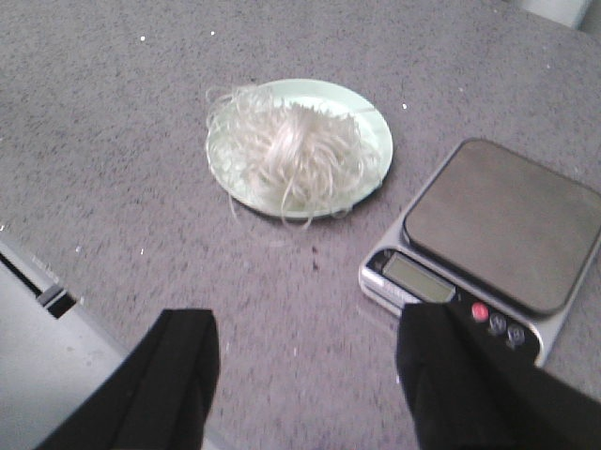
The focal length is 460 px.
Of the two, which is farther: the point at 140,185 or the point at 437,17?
the point at 437,17

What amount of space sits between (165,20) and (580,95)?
0.513m

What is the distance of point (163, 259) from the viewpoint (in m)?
0.406

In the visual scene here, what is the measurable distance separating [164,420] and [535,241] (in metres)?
0.370

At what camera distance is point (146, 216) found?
17.01 inches

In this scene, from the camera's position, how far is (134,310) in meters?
0.379

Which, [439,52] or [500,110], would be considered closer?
[500,110]

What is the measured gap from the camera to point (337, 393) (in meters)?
0.343

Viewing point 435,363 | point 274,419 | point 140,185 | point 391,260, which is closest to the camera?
point 435,363

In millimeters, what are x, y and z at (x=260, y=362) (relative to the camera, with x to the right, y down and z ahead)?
(-28, 114, 356)

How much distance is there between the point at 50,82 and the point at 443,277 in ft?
1.569

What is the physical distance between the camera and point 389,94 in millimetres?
528

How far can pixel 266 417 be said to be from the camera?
0.333 metres

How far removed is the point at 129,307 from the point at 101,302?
2.4 centimetres

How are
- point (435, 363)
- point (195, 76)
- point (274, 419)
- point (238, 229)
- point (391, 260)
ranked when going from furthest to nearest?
point (195, 76)
point (238, 229)
point (391, 260)
point (274, 419)
point (435, 363)

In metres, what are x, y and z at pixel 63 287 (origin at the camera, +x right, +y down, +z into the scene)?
(-0.197, 0.062, 0.392)

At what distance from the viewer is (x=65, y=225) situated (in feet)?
1.397

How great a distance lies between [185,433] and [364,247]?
34.2 cm

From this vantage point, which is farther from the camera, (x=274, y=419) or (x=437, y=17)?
(x=437, y=17)

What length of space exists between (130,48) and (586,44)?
0.568 meters

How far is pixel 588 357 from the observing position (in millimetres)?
358

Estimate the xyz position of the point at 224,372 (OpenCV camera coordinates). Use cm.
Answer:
(-5.5, 12.0, 35.1)

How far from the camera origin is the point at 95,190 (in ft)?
1.470
